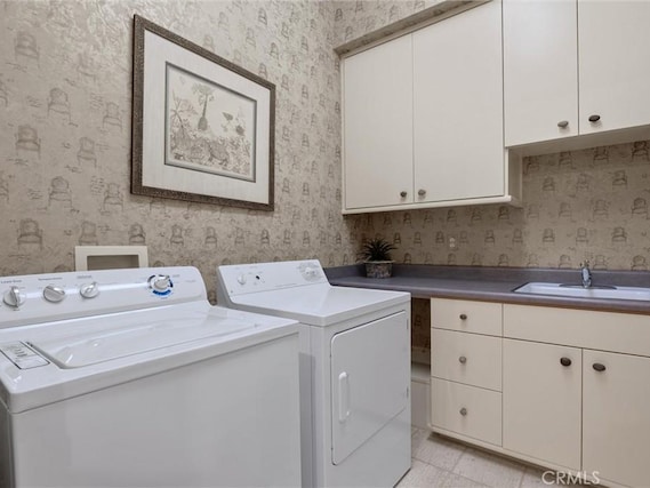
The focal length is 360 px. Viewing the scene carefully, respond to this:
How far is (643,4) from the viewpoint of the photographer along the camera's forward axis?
1547mm

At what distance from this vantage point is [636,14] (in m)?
1.56

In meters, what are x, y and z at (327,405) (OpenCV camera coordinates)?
(0.01, 0.56, 1.24)

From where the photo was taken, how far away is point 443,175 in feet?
7.00

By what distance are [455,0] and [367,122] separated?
0.84 metres

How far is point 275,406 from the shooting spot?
1.07m

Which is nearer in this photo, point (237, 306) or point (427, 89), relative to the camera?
point (237, 306)

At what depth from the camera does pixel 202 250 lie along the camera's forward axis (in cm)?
175

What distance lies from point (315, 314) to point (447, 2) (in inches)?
76.1

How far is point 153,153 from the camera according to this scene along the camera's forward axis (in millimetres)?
1561

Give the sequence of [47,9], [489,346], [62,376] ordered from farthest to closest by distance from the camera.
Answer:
[489,346]
[47,9]
[62,376]

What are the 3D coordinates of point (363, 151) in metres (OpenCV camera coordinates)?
(0.28, -0.65, 2.50)

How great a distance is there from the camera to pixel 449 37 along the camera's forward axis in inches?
82.8

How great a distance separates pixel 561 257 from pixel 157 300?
2.16 meters

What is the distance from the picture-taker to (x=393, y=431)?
1.61 meters

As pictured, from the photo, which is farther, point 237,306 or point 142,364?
point 237,306

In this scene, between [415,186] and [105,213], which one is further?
[415,186]

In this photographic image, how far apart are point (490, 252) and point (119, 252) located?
210 cm

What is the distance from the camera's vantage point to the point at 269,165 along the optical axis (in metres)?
2.04

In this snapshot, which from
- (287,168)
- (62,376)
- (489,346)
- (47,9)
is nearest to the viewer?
(62,376)

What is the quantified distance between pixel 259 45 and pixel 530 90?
4.87 ft

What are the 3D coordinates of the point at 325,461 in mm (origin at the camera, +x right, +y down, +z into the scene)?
(2, 753, 1245)

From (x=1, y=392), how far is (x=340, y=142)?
2.29m
